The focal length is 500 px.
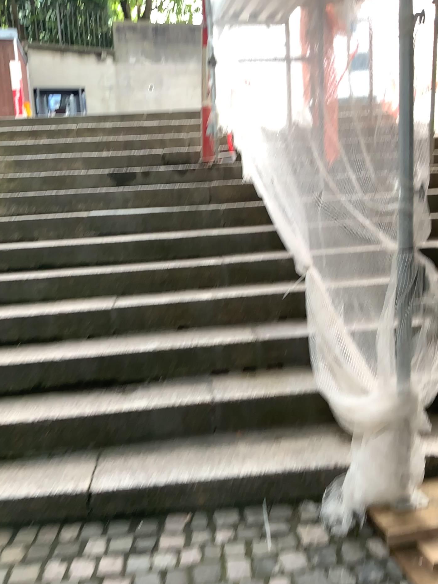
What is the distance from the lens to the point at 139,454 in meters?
2.14

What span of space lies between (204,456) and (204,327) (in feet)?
2.73

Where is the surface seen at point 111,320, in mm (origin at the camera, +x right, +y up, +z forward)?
(-621, -167, 2876)

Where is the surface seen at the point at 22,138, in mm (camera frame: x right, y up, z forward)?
(-1940, 1513, 4905)

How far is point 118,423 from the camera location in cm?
233

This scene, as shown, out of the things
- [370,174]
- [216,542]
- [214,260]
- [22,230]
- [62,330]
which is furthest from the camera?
[22,230]

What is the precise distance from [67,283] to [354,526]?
2166 millimetres

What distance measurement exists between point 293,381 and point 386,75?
55.1 inches

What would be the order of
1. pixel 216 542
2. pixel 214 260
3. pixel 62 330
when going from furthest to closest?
pixel 214 260, pixel 62 330, pixel 216 542

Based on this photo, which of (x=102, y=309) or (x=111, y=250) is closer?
(x=102, y=309)

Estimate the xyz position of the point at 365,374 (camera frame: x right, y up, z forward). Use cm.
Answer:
(66, -37, 224)

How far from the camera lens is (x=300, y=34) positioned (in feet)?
9.17

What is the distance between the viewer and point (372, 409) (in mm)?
1963

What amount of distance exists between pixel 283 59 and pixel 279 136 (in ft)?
1.51

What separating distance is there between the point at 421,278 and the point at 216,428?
1.18 meters

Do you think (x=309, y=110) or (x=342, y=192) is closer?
(x=342, y=192)

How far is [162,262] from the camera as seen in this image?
10.8 ft

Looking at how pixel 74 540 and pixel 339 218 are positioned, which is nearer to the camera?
pixel 74 540

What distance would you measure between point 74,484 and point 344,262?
5.08 ft

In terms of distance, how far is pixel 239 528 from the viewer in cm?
185

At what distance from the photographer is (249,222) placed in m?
3.69

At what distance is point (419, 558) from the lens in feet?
5.51

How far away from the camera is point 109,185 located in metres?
4.13
